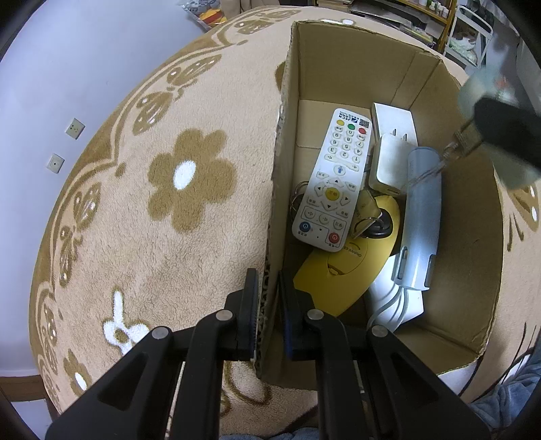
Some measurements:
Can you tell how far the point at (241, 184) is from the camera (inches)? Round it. 8
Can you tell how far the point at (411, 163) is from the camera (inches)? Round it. 5
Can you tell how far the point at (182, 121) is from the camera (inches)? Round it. 9
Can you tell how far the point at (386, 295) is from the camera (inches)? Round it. 5
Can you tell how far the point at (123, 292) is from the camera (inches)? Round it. 8
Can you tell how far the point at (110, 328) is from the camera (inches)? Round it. 7
